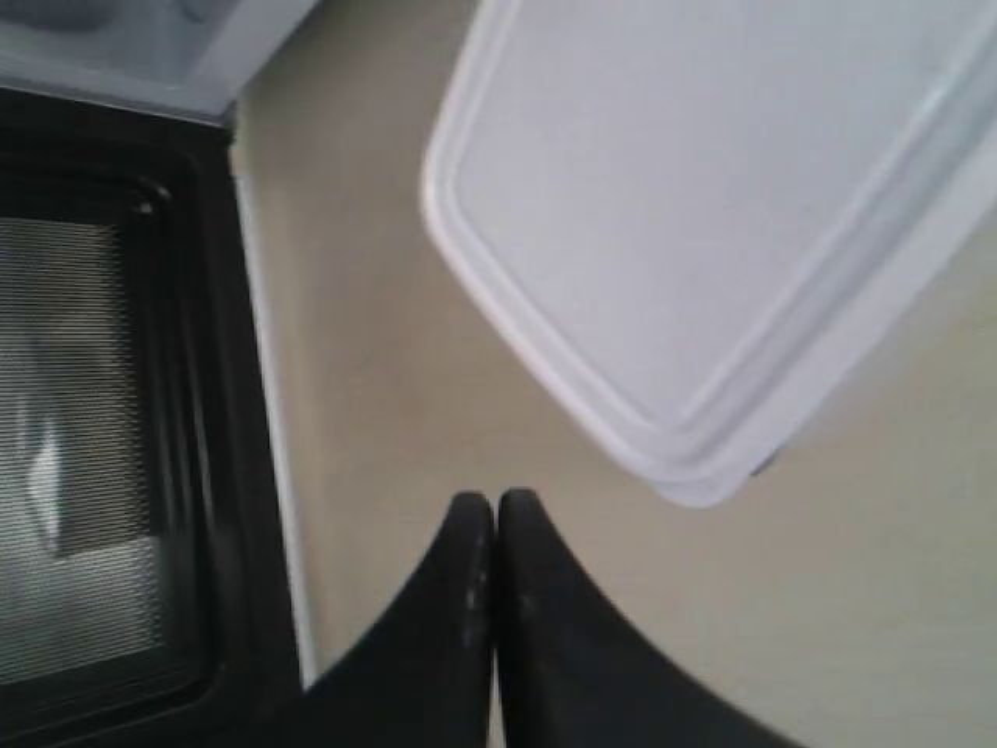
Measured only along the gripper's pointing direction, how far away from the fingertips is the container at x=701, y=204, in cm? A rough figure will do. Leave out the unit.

6

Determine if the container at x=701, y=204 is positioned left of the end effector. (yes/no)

No.

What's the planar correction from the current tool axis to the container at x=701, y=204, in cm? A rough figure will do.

5 to the right; 4 up

